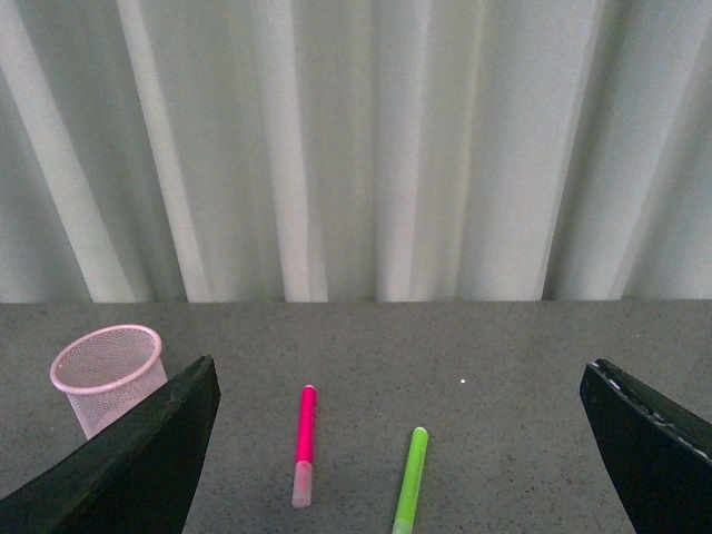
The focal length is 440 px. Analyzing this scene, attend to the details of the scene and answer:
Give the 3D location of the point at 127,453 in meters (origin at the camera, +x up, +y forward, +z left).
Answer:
(-0.028, 0.069, 0.036)

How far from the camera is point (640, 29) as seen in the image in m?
0.490

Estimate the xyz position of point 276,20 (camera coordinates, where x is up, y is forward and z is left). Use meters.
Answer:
(0.264, 0.460, 0.084)

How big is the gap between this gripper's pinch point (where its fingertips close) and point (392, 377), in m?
0.418

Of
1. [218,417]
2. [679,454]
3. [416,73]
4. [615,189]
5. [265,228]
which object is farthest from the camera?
[265,228]

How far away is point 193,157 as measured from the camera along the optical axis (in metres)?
0.542

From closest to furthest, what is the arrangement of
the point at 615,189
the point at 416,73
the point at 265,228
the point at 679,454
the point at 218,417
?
the point at 679,454, the point at 218,417, the point at 416,73, the point at 615,189, the point at 265,228

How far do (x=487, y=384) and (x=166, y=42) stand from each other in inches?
20.10

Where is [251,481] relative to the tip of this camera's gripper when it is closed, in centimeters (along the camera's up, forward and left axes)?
(-16.4, 29.3, 10.1)

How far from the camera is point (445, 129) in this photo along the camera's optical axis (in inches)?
21.57

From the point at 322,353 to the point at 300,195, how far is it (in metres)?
0.200

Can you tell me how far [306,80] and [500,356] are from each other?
0.395m

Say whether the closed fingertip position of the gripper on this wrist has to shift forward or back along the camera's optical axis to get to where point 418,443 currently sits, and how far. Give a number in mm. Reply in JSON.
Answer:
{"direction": "forward", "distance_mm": 313}

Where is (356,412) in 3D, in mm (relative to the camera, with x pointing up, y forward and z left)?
(-146, 462, 0)

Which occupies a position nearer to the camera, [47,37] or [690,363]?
[47,37]

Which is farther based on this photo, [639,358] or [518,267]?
[518,267]

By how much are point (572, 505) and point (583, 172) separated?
41.5cm

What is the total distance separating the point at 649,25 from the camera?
1.581ft

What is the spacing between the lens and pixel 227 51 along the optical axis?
20.39 inches

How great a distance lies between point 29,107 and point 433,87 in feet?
1.506

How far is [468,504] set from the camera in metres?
0.370

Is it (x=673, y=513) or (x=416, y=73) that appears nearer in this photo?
(x=673, y=513)

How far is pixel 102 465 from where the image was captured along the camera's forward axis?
66mm

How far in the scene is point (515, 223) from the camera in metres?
0.590

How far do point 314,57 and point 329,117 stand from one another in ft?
0.235

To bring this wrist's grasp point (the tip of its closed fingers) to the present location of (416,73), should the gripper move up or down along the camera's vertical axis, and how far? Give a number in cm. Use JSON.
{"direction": "up", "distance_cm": 24.4}

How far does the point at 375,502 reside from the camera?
1.225 ft
